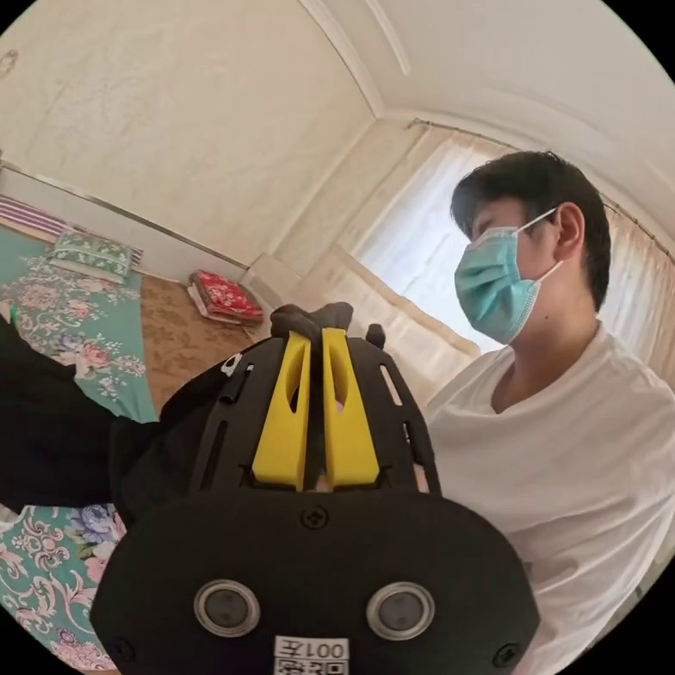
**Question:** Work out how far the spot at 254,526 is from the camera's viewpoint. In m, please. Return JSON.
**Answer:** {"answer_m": 0.04}

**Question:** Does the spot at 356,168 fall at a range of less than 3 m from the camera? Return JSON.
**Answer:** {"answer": true}

